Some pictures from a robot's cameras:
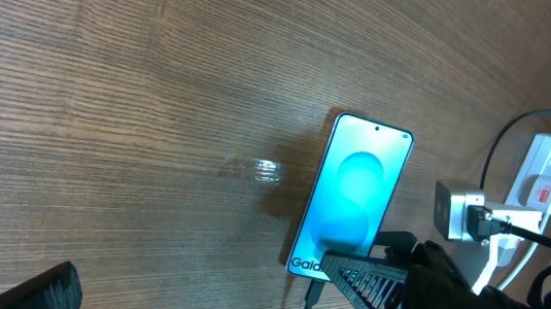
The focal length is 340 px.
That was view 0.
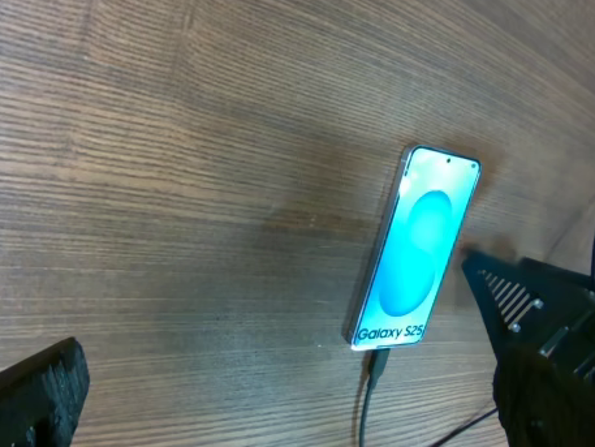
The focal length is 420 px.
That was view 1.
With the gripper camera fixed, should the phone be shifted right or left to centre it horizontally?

left

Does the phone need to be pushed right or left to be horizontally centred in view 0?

left

